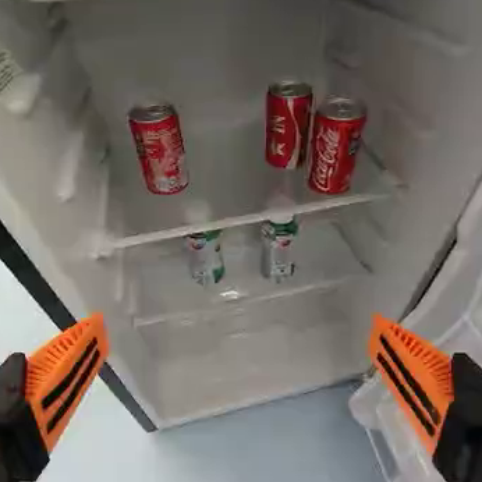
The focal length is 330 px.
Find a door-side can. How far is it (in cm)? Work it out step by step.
Position in the image: (336, 146)
Endpoints: (324, 192), (343, 98)
Span in the image = sqrt((343 - 324)^2 + (192 - 98)^2) = 96 px
Physical span ≈ 10.9 cm
Distance from the camera = focal length * physical span / span in the image = 330 * 10.9 / 96 = 37.5 cm
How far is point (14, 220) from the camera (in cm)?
24.6
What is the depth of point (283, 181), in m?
0.49
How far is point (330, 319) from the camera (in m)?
0.71
